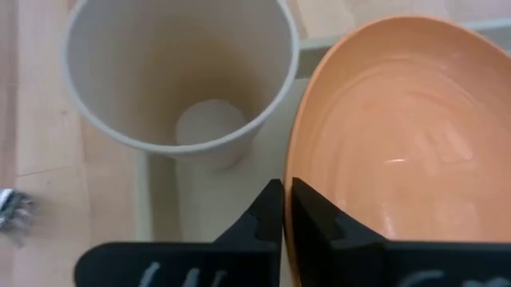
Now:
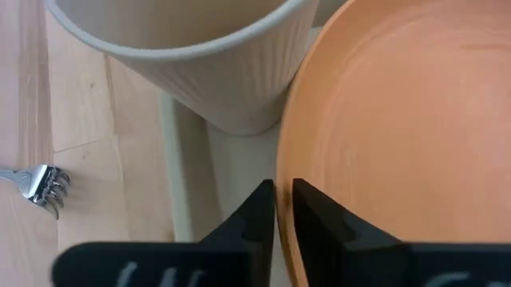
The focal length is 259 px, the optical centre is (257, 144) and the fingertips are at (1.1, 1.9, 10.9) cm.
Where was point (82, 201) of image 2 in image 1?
[44, 227]
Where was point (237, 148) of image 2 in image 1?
[205, 182]
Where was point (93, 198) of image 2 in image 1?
[56, 225]
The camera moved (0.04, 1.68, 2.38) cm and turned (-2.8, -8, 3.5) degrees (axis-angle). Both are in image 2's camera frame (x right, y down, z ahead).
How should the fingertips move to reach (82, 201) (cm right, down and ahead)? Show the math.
In image 1: (44, 227)
Lens distortion: small
With the camera's turn undone = (44, 227) rotated by (2.8, 8, -3.5) degrees = (105, 217)
Disparity in x = 105 - 82 = 23 px
Pixels from centre = 105 - 257 = -152 px
Depth = (focal length * move right - pixels from centre * move ahead) / disparity = (259 * 0.04 - (-152) * 2.38) / 23 = (10.36 - (-361.76)) / 23 = 372.12 / 23 = 16.2 cm
Right of the camera: about -11.1 cm
Down from the camera: about 3.6 cm
Offset = (right, down, depth) - fingertips = (-11.1, 3.6, 16.2) - (1.1, 1.9, 10.9) = (-12.2, 1.7, 5.3) cm
If I closed now, would that point be between the fingertips? no
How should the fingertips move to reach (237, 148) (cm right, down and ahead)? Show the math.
In image 1: (205, 182)
Lens distortion: small
With the camera's turn undone = (205, 182) rotated by (2.8, 8, -3.5) degrees = (244, 171)
Disparity in y = 171 - 148 = 23 px
Pixels from centre = 171 - 144 = 27 px
Depth = (focal length * move down - pixels from centre * move ahead) / disparity = (259 * 1.68 - 27 * 2.38) / 23 = (435.12 - 64.26) / 23 = 370.86 / 23 = 16.1 cm
Right of the camera = (x - centre x) * depth / focal length = (237 - 257) * 16.1 / 259 = -1.2 cm
Down from the camera = (y - centre y) * depth / focal length = (148 - 144) * 16.1 / 259 = 0.2 cm
Offset = (right, down, depth) - fingertips = (-1.2, 0.2, 16.1) - (1.1, 1.9, 10.9) = (-2.3, -1.7, 5.2) cm
If I closed now, would that point be between the fingertips? no
